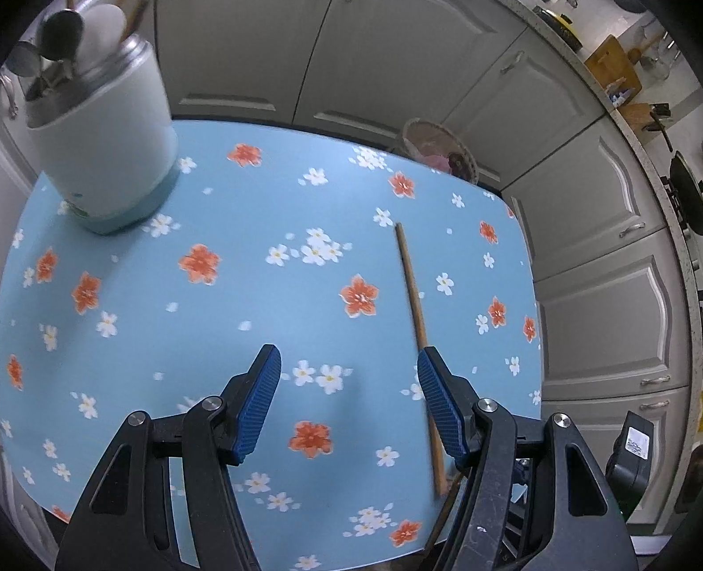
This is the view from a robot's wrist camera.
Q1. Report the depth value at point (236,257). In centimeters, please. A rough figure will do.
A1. Approximately 18 centimeters.

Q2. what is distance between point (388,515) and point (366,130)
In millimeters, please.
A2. Approximately 949 millimeters.

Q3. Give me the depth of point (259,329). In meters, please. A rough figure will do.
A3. Approximately 0.17 meters.

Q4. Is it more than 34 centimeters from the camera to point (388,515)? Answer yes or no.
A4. No.

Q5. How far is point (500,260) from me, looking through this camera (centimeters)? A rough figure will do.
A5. Approximately 27 centimeters.

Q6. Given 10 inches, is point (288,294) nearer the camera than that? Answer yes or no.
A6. Yes.

